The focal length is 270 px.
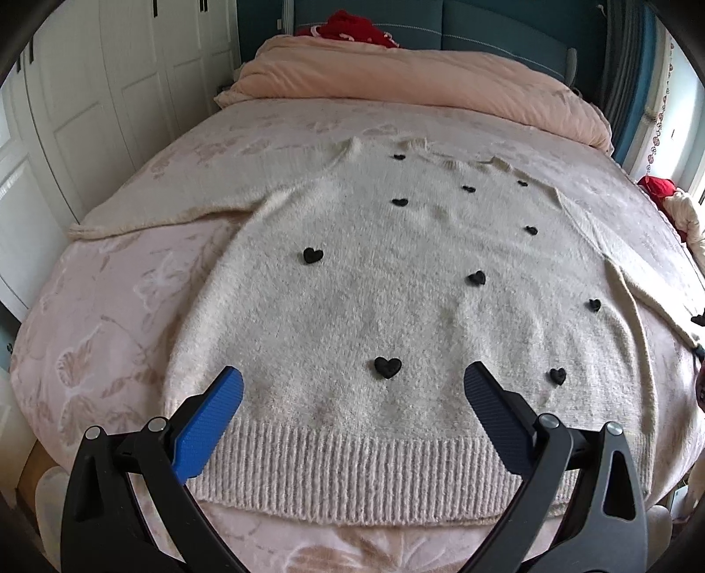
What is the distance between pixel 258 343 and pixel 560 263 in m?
0.355

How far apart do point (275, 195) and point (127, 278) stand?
0.214 m

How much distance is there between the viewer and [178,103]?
1019 mm

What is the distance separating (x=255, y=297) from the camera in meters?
0.229

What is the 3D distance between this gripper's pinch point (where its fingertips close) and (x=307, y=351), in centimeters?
7.8

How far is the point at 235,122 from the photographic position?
568 millimetres

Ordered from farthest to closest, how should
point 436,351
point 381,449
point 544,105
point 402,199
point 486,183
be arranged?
1. point 544,105
2. point 486,183
3. point 402,199
4. point 436,351
5. point 381,449

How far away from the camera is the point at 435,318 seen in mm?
220

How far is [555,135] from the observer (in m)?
0.780

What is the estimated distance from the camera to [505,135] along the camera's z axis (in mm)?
598

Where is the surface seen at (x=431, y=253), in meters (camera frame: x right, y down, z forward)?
(0.082, -0.036, 0.271)

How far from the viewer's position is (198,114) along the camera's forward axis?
1.219 m

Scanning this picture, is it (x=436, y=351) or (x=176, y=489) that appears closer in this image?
(x=176, y=489)

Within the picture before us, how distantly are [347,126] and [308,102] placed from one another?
0.293 metres

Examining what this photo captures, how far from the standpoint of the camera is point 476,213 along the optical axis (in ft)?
1.062

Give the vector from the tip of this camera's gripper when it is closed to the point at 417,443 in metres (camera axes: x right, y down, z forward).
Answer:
(0.043, 0.067, 0.023)

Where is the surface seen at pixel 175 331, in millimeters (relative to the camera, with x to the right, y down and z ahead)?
(-158, 39, 206)

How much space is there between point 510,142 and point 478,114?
0.821 feet

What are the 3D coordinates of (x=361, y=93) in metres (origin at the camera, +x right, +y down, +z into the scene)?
(0.032, -0.619, 0.705)

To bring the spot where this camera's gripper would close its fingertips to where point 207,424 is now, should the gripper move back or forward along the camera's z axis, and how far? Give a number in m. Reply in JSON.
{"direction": "back", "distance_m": 0.055}

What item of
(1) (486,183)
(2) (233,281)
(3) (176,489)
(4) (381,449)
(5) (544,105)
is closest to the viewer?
(3) (176,489)

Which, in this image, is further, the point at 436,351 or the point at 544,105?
the point at 544,105

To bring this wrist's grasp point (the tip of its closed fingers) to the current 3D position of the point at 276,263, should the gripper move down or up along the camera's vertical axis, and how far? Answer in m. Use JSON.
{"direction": "up", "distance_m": 0.058}

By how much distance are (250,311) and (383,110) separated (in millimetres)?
676

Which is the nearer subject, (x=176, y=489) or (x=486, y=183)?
(x=176, y=489)

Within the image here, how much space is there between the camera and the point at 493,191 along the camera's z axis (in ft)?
1.204

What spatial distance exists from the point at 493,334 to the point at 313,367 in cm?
15.2
